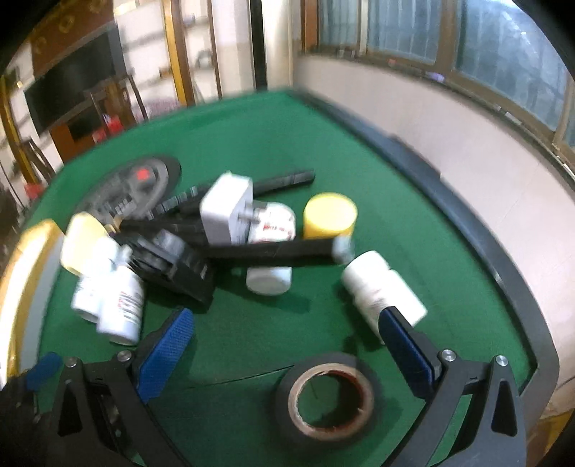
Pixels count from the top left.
| the white adapter @ 225,208 depth value | 128 mm |
| range to the yellow-capped jar @ 329,216 | 161 mm |
| the black tape roll @ 329,399 z distance from camera | 109 mm |
| the surface at 203,101 / the white bottle @ 381,291 distance | 2313 mm |
| distance camera to the surface at 375,244 | 184 mm |
| nearest to cam (the surface at 297,177|the white bottle @ 381,291) | the white bottle @ 381,291 |
| depth reading for the surface at 235,412 | 104 mm |
| range to the surface at 203,101 | 1741 mm |
